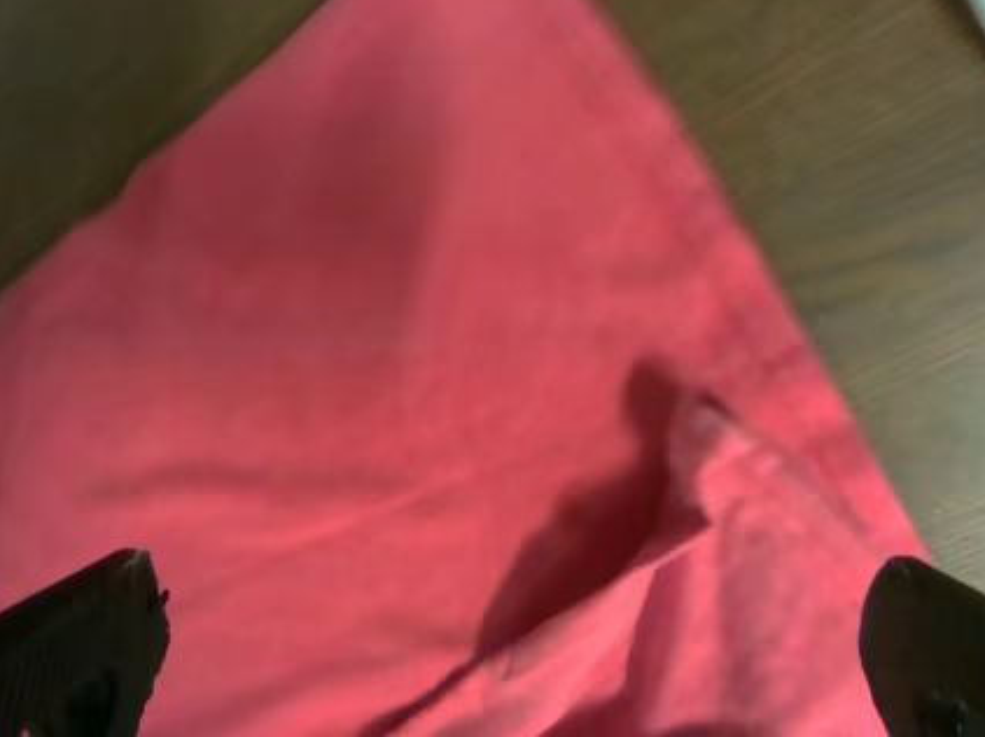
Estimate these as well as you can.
What's the camera depth reading for the red cloth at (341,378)?
[A] 27.6 cm [B] 45.3 cm [C] 121.7 cm [D] 74.2 cm
Answer: [A] 27.6 cm
Compute the lateral displacement of the red cloth from the center of the fingertips.
[A] 6.4 cm to the right [B] 6.4 cm to the left
Answer: [B] 6.4 cm to the left
